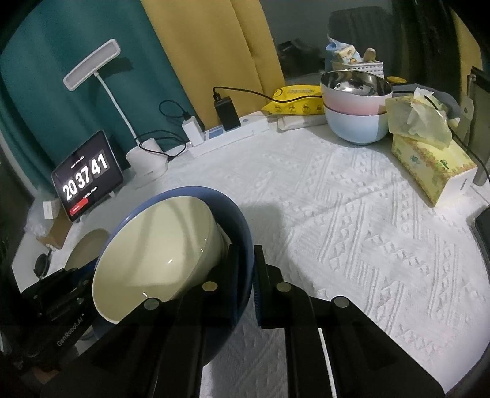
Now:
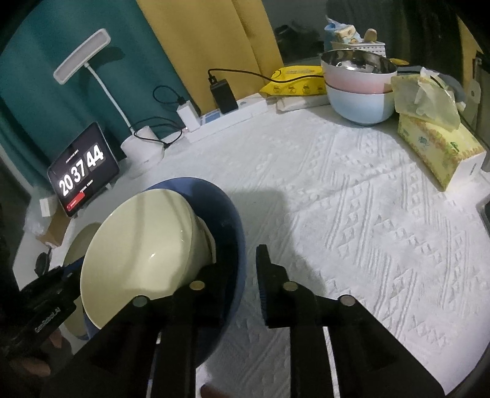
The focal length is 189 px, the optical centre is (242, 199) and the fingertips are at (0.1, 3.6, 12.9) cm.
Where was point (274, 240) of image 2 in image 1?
[270, 253]
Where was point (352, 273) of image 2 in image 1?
[342, 284]
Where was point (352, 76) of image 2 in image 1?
[349, 99]
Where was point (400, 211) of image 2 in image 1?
[389, 227]
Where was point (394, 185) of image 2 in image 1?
[385, 202]
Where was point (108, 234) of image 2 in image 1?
[125, 238]
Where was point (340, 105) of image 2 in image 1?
[337, 126]
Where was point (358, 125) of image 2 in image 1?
[354, 144]
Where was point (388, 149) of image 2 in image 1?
[381, 168]
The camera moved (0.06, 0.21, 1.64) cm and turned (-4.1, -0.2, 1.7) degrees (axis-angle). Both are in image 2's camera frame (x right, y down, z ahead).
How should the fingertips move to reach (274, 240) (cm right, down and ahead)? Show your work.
In image 1: (270, 253)
Lens distortion: small
Corrected for the turn = (270, 253) rotated by (4.1, 0.2, -1.7) degrees = (272, 238)
Shift in x = 272 − 274 = -2 px, too small to triangulate
Depth by eye ≈ 18.0 cm
Right of the camera = (x − centre x) × depth / focal length = (274 − 242) × 18.0 / 189 = 3.0 cm
Down from the camera = (y − centre y) × depth / focal length = (240 − 199) × 18.0 / 189 = 3.9 cm
Offset = (right, down, depth) − fingertips = (3.0, 3.9, 18.0) − (0.1, 3.6, 12.9) = (2.9, 0.3, 5.1) cm
Between the fingers? no
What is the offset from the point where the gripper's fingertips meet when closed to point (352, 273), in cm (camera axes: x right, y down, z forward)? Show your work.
In image 1: (342, 284)
Lens distortion: too large to triangulate
Depth by eye ≈ 13.0 cm
Right of the camera ≈ 9.2 cm
Down from the camera ≈ 6.2 cm
Offset = (right, down, depth) − fingertips = (9.2, 6.2, 13.0) − (0.1, 3.6, 12.9) = (9.1, 2.6, 0.1) cm
Between the fingers? no
